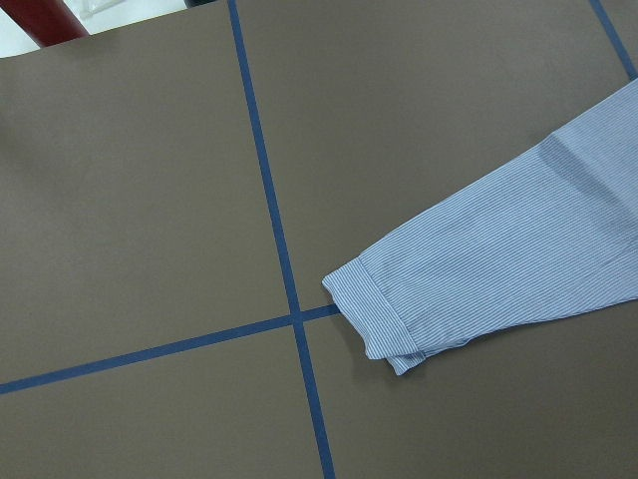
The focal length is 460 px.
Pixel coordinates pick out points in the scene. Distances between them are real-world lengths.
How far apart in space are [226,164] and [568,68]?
38.1 centimetres

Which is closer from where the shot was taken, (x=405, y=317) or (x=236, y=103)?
(x=405, y=317)

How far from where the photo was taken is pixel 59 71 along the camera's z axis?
55.6cm

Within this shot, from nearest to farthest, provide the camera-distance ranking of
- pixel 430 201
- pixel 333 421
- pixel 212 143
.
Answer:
pixel 333 421
pixel 430 201
pixel 212 143

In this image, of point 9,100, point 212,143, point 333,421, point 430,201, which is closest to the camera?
point 333,421

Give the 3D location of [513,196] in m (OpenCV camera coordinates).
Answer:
(0.193, -0.046, 0.461)

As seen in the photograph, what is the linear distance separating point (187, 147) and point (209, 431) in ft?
0.967

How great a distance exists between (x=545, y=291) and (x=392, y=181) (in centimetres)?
18.0

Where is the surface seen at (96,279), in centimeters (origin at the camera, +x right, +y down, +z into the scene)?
(-23.0, 3.9, 47.8)

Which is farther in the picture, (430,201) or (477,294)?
(430,201)

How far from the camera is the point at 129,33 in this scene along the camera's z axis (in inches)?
22.11

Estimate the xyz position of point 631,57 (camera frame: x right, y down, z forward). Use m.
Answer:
(0.334, -0.198, 0.493)

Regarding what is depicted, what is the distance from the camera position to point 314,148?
0.497 m

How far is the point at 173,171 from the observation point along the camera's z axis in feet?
1.656

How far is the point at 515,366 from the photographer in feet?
1.371

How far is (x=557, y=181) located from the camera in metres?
0.461

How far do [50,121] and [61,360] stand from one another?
0.276 metres

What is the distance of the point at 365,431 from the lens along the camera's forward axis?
41.5cm

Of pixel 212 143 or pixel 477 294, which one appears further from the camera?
pixel 212 143

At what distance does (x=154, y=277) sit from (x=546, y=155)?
1.369ft

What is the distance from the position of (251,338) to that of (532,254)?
11.06 inches

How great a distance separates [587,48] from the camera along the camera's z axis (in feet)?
1.641

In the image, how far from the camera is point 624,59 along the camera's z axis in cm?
49.3
